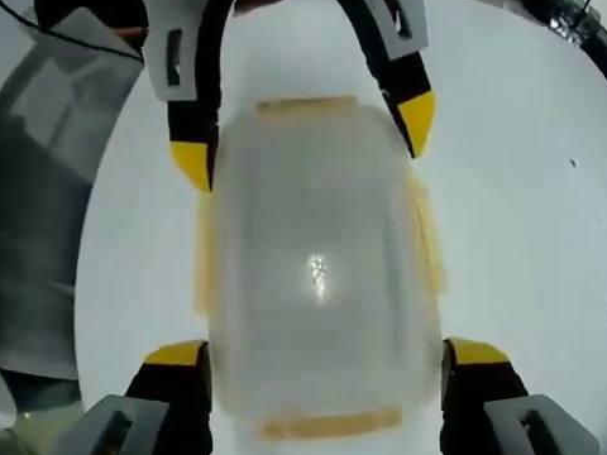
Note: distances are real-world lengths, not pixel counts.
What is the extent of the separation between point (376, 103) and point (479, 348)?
0.233 meters

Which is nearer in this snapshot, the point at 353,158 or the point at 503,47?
the point at 353,158

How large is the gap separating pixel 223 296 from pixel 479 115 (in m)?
0.303

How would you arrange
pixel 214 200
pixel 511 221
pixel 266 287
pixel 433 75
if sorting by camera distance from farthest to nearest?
pixel 433 75
pixel 511 221
pixel 214 200
pixel 266 287

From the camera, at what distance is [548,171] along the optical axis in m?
0.205

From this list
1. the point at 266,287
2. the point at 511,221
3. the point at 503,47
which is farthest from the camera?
the point at 503,47

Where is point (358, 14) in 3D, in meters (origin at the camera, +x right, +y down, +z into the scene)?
(0.021, -0.091, 0.085)

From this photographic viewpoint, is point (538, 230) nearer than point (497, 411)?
No

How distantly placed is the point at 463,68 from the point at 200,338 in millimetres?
415

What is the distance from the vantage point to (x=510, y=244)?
18.4cm

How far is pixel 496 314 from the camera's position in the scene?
0.548ft

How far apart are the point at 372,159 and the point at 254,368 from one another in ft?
0.476

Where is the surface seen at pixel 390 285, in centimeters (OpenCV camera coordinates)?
(4.8, 3.3, 14.2)

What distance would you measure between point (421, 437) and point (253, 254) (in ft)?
0.592

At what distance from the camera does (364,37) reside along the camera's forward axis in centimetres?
9.5

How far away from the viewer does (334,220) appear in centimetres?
15.5

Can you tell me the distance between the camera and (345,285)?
0.470 ft

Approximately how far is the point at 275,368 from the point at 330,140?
0.143 metres

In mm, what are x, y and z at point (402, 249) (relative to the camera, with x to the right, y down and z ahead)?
(58, 13, 149)

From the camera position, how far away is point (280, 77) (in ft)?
0.846

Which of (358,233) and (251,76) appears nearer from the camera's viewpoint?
(358,233)

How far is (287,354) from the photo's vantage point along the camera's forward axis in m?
0.131

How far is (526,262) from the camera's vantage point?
0.177 meters
